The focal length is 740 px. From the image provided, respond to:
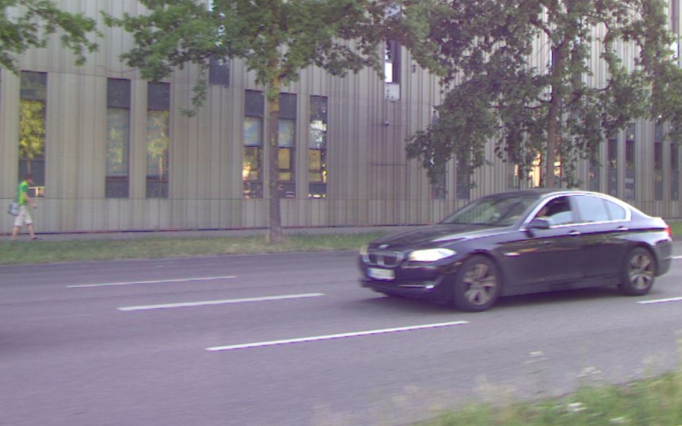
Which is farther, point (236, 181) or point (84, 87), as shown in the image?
point (236, 181)

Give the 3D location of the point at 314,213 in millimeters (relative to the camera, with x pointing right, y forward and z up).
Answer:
(-972, 27111, -11)

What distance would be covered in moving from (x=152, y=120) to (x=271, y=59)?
23.4ft

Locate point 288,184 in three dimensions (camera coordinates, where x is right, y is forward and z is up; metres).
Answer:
(-1.91, 26.49, 1.01)

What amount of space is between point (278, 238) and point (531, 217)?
9682mm

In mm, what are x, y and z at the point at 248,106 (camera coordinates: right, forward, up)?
(-3227, 25519, 3587)

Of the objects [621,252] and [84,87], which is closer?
[621,252]

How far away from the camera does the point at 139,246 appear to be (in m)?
16.2

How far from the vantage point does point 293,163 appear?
26.5 metres

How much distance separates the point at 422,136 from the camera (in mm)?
24466

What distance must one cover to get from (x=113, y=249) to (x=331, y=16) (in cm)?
786

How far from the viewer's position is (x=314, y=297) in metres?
9.61

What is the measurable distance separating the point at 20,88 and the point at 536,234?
57.5ft

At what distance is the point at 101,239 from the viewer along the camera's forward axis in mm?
18071

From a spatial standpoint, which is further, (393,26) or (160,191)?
(160,191)

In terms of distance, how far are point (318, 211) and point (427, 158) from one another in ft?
15.4

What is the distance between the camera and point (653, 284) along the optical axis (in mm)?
10905

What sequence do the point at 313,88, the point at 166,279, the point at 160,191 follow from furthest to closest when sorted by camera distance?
the point at 313,88
the point at 160,191
the point at 166,279

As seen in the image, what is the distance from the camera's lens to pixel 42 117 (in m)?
22.0

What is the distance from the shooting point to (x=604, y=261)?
10145 mm

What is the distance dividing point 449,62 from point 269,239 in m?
8.86

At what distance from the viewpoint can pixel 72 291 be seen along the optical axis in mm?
10181

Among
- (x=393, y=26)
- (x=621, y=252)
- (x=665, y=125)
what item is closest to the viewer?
(x=621, y=252)
